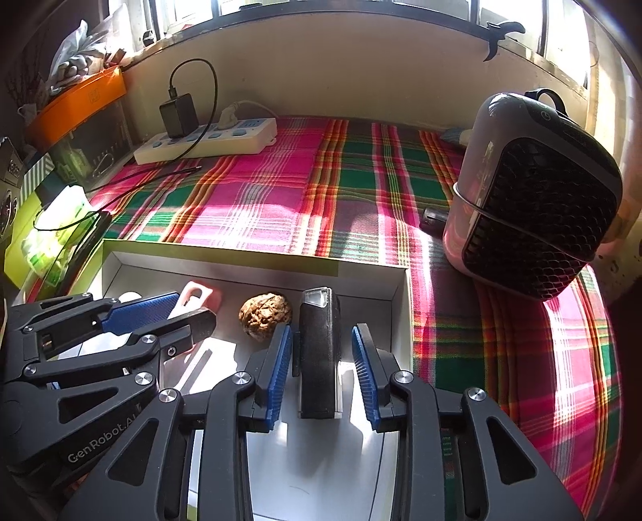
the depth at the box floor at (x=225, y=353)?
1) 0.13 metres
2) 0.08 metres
1)
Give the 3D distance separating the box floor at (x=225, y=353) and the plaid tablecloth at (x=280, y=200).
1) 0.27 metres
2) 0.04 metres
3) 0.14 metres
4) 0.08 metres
3)
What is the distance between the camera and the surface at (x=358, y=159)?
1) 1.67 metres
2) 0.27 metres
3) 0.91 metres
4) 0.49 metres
2)
